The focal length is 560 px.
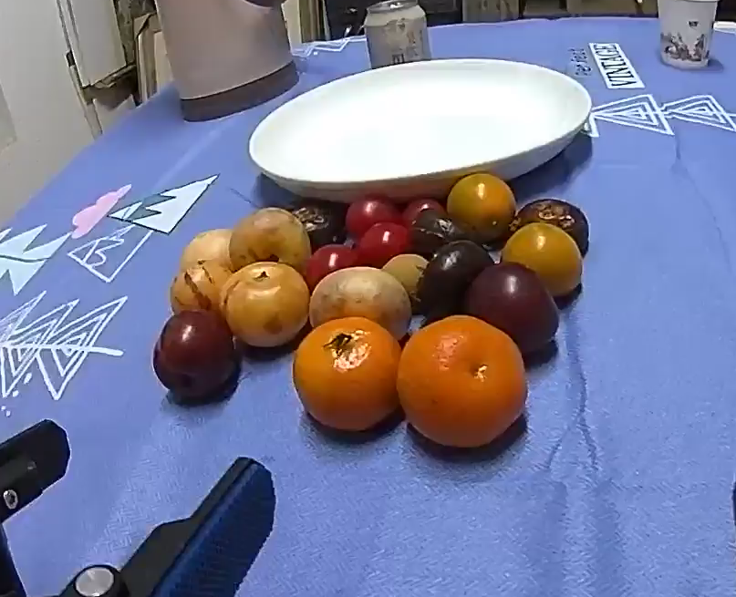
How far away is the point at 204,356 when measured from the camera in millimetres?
246

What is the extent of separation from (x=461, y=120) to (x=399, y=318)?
0.260m

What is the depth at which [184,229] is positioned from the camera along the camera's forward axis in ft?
1.347

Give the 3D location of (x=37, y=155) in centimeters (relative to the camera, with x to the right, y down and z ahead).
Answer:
(-97.5, -39.7, 137.6)

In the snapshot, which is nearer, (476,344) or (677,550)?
(677,550)

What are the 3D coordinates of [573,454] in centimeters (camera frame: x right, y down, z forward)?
(7.3, 5.7, 18.7)

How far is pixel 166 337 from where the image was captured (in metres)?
0.249

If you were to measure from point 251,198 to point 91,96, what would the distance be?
147.3 cm

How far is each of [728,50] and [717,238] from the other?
43.5cm

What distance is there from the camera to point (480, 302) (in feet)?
0.732

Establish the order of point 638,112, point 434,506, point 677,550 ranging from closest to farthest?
point 677,550
point 434,506
point 638,112

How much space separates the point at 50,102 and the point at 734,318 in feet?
5.657

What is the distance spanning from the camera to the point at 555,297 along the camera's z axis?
246 millimetres

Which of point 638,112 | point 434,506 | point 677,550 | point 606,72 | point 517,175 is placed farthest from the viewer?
point 606,72

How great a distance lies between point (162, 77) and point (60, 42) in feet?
1.218

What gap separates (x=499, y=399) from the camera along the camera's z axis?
18.5cm

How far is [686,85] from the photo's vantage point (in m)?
0.450

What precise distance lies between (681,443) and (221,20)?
24.12 inches

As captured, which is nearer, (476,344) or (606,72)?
(476,344)

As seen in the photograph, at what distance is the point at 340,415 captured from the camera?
0.692 feet

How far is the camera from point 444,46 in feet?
2.162

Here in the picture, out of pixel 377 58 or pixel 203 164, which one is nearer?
pixel 203 164

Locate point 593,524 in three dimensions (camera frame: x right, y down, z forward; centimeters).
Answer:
(7.1, 7.5, 16.3)
